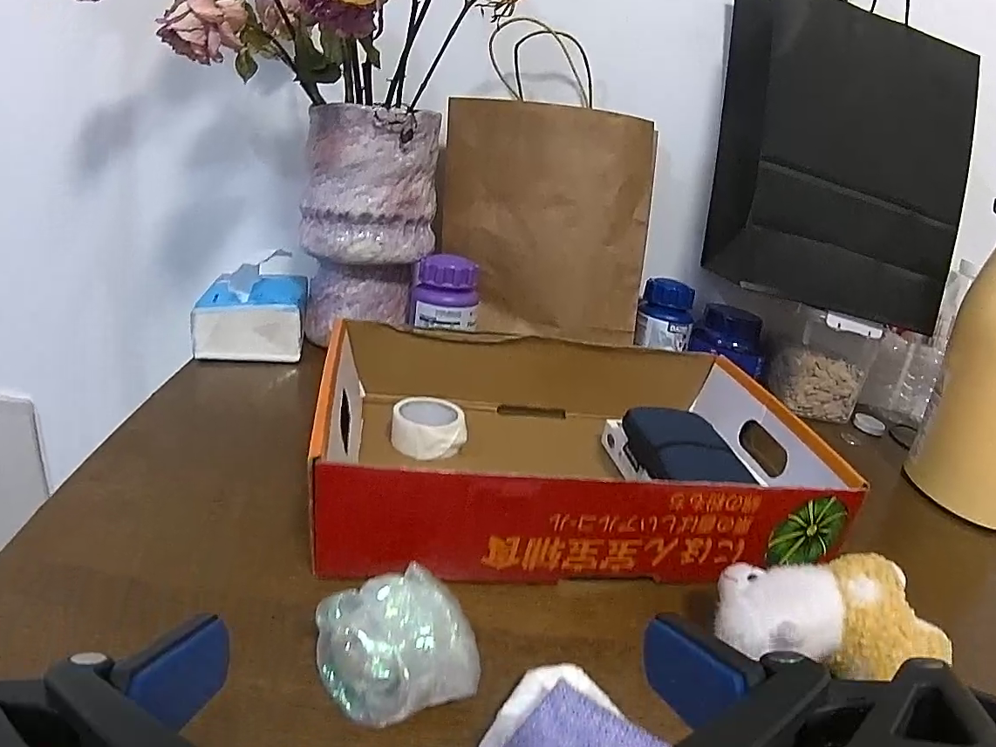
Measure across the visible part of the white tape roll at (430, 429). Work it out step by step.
Real size ≈ 5.2 cm
Edge pixels: (391, 428), (466, 428)
Size in the image = 466 − 391 = 75 px
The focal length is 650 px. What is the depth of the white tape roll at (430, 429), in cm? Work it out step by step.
Distance = focal length × real size / size in the image = 650 × 5.2 / 75 = 45.1 cm
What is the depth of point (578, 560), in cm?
34.0
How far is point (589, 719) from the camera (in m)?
0.233
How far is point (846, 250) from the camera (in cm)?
53.2
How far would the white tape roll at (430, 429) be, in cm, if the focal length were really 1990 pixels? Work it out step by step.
Distance = focal length × real size / size in the image = 1990 × 5.2 / 75 = 138.0 cm
